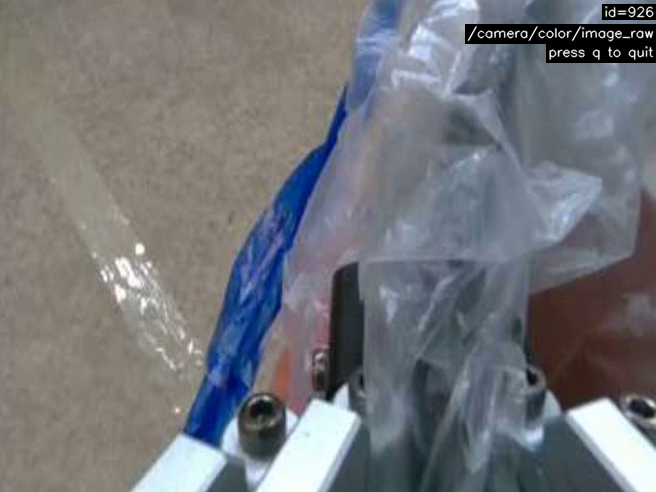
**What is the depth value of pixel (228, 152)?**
It's about 61.6 cm away.

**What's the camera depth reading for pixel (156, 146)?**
60.7 cm.

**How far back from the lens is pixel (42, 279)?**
Roughly 50.5 cm.

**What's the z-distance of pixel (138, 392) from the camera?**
Estimated at 46.1 cm.

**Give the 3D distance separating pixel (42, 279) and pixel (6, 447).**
The distance is about 12.2 cm.

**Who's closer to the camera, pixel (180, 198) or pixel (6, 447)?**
That would be pixel (6, 447).

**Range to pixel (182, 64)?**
It's 68.5 cm away.

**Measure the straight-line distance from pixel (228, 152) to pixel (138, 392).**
Roughly 23.4 cm.

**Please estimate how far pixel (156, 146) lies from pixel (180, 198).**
I'd say 6.6 cm.

